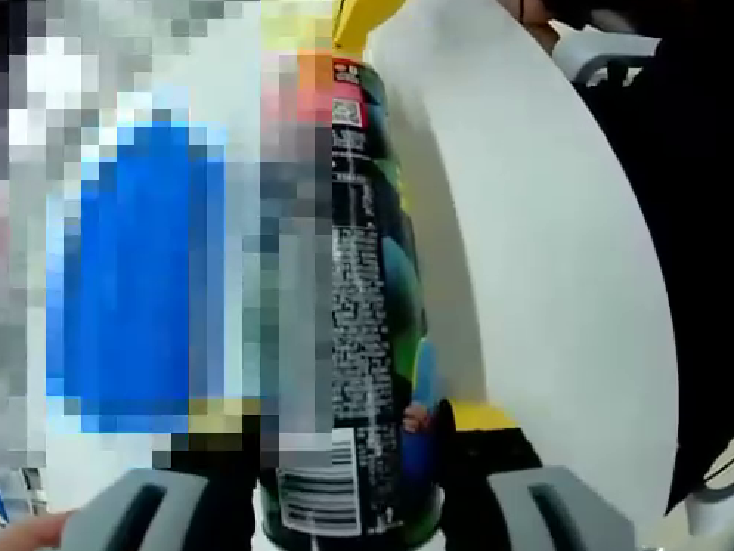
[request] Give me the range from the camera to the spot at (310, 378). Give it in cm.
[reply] Close to 8.2 cm.
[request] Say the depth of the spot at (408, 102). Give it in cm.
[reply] 18.1 cm from the camera.
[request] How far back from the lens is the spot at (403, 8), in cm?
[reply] The spot at (403, 8) sits about 21.6 cm away.
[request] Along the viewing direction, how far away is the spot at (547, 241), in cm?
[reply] The depth is 13.2 cm.
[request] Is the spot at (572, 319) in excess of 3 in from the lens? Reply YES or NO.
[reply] YES
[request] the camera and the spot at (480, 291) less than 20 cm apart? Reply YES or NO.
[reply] YES
